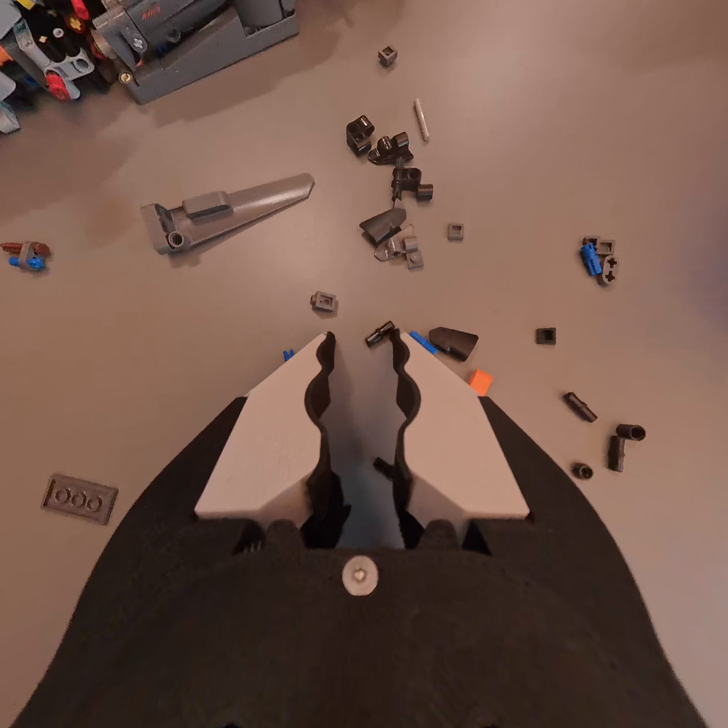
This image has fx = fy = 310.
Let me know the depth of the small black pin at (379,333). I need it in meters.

0.151 m

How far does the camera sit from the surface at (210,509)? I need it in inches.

2.5 in

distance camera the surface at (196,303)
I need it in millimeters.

161 mm

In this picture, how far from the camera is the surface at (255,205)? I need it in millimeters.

164 mm

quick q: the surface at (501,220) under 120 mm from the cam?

no

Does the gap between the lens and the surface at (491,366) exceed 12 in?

no

